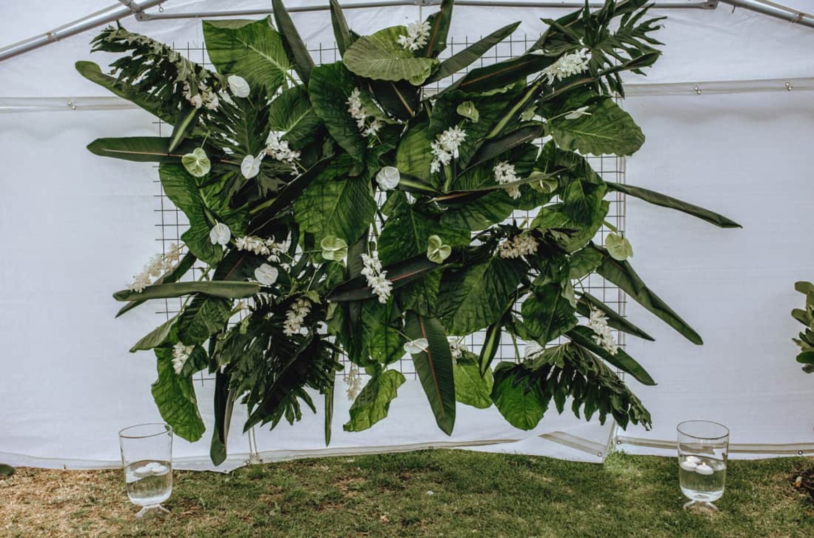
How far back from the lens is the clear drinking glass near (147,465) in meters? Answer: 3.25 meters
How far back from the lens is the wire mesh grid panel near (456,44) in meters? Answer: 3.75 meters
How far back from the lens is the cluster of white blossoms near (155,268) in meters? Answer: 3.04 meters
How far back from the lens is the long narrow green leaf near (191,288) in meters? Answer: 2.83 meters
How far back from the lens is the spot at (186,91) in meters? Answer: 2.92 meters
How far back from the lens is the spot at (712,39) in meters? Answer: 3.74 meters
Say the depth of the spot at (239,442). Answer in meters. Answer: 4.11 meters
